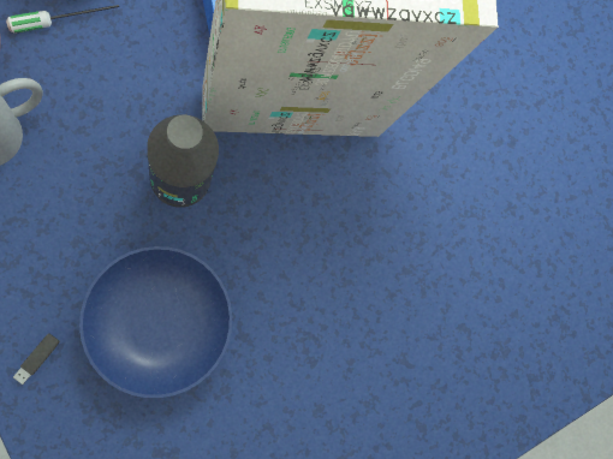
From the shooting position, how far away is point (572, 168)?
0.801 meters

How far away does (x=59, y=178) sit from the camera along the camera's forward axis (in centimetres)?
66.2

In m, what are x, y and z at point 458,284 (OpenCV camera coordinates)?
(0.177, 0.064, 0.742)

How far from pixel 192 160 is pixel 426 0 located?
0.236 meters

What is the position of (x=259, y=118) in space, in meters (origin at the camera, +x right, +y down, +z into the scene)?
(-0.051, -0.119, 0.668)

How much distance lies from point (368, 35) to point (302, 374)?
0.371m

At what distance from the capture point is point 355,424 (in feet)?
2.262

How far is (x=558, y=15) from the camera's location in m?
0.834

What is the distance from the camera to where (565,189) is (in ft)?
2.604

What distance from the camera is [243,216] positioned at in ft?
2.292

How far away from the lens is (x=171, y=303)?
663mm

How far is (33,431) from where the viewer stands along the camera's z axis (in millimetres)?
618

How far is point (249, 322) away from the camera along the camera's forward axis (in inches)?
26.84

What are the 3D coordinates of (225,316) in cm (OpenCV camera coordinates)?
(-8.4, 9.0, 64.7)
